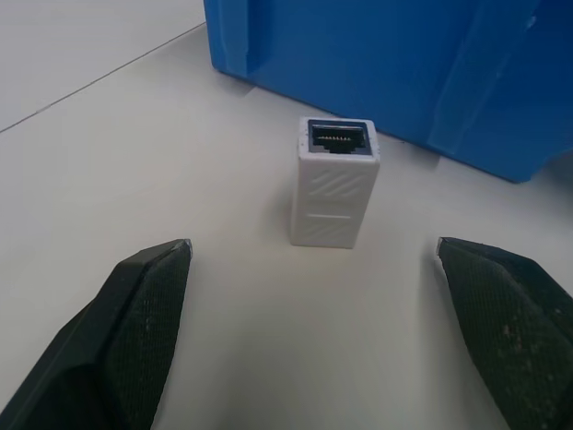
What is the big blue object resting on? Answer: a pale, flat surface
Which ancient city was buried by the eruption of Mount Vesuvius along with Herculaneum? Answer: Pompeii
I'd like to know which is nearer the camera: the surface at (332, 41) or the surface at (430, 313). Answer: The surface at (430, 313).
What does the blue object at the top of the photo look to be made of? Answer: It looks to be made of plastic.
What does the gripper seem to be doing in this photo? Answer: It seems to be lining up to pick up the small white piece standing between its open fingers.
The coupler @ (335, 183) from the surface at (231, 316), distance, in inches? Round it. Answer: Approx. 2 inches.
